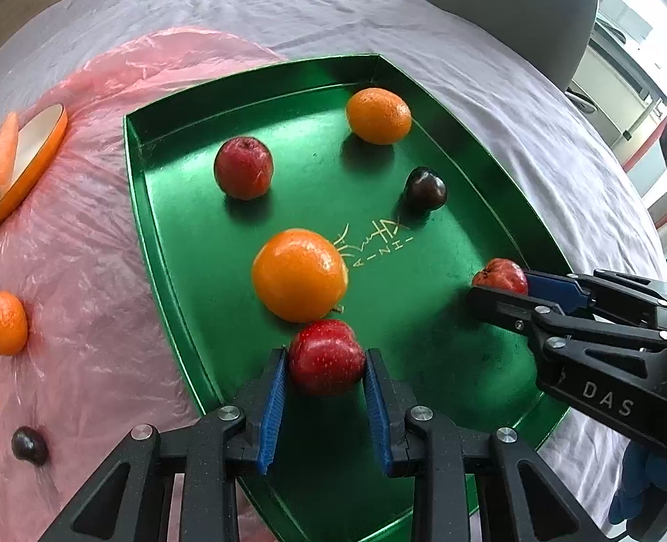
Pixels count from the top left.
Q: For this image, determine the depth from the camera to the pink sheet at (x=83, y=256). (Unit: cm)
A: 13.5 cm
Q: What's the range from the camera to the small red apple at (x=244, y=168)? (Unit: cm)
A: 13.9 cm
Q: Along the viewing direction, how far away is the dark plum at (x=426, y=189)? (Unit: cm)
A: 16.1 cm
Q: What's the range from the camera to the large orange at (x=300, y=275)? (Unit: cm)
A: 11.5 cm
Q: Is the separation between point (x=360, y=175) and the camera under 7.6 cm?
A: No
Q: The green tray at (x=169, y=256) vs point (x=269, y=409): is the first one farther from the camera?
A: Yes
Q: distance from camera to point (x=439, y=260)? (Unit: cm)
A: 16.7 cm
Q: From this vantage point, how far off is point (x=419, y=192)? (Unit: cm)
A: 16.3 cm
